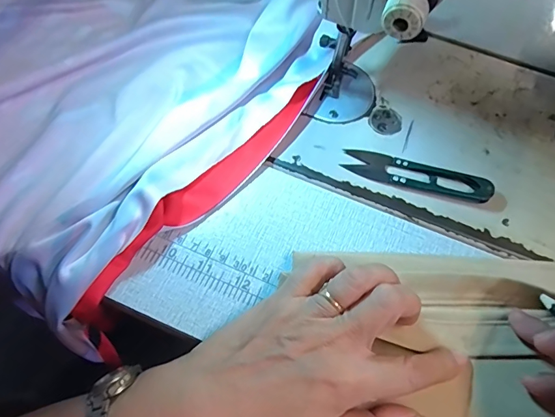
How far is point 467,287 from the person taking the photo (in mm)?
259

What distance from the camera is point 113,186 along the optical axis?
10.33 inches

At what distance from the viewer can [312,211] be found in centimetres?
28.6

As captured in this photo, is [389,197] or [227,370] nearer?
[227,370]

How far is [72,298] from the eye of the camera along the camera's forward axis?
0.799ft

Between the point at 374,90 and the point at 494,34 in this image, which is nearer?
the point at 374,90

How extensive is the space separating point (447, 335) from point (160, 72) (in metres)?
0.273

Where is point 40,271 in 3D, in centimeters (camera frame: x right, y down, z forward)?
(-14.0, 3.7, 24.9)

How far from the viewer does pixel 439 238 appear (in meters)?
0.280

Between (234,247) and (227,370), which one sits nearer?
(227,370)

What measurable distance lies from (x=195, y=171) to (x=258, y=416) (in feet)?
0.505

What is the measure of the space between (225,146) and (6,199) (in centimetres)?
14.4

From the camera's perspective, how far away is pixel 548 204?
0.295m

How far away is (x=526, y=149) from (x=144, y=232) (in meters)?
0.278

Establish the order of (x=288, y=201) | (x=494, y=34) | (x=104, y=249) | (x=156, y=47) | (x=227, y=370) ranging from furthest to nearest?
(x=494, y=34) → (x=156, y=47) → (x=288, y=201) → (x=104, y=249) → (x=227, y=370)

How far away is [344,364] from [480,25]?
0.320m

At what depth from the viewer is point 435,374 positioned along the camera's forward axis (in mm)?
224

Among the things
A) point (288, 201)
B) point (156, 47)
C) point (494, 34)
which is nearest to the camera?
point (288, 201)

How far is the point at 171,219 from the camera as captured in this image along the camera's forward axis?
27.0 centimetres

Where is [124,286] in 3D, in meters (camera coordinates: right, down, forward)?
(-0.093, 0.047, 0.256)

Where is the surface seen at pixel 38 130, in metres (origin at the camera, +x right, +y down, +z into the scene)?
(-0.168, -0.055, 0.297)

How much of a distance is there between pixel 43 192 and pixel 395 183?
23.4cm

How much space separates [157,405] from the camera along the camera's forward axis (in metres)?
0.214
